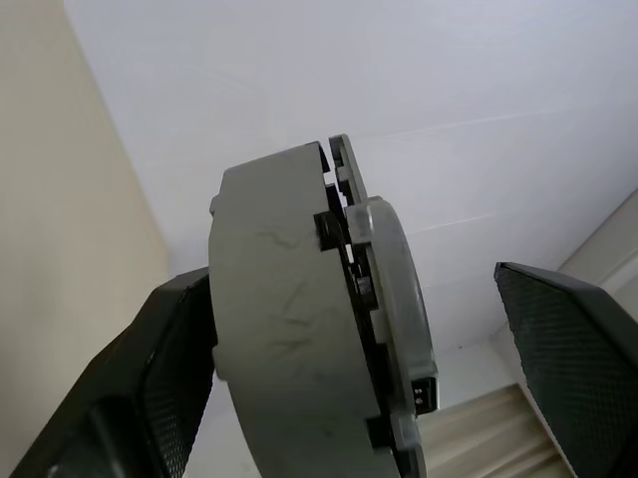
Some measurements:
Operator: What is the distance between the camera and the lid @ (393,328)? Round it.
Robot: Approx. 7 centimetres.
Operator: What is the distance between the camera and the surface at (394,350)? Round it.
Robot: Approx. 7 centimetres.
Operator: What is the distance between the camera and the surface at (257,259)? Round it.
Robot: Approx. 8 centimetres.
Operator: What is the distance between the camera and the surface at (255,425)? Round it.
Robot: Approx. 7 centimetres.
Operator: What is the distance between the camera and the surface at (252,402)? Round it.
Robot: Approx. 7 centimetres.
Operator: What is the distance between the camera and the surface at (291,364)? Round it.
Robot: Approx. 7 centimetres.
